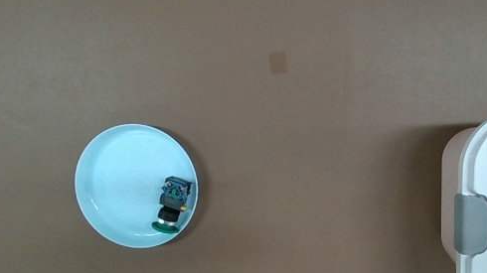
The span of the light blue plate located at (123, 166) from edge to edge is 7.2 inches.
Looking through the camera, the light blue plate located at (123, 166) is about 22.7 inches away.
